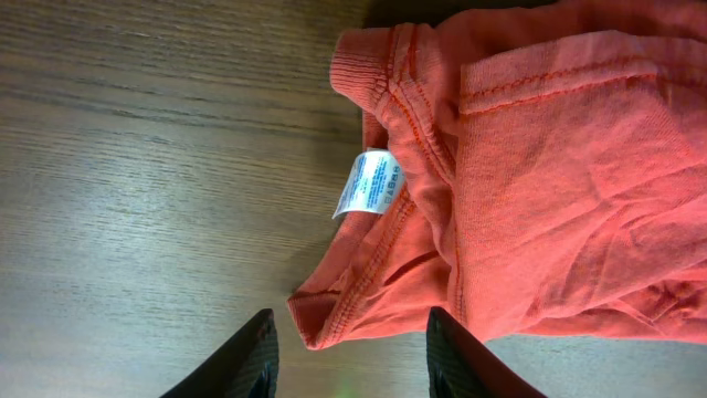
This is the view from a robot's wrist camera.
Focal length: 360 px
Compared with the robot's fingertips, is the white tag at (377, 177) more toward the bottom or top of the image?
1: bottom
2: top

2: top

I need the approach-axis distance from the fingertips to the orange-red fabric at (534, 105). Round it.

0.04 m

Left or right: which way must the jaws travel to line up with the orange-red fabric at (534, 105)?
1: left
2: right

2: right

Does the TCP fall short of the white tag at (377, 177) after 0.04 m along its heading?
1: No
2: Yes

2: Yes

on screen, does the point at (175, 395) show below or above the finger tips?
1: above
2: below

2: below

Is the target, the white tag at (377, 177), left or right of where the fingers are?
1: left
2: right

2: right

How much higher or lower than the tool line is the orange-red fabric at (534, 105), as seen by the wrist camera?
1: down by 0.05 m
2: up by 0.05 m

2: up by 0.05 m

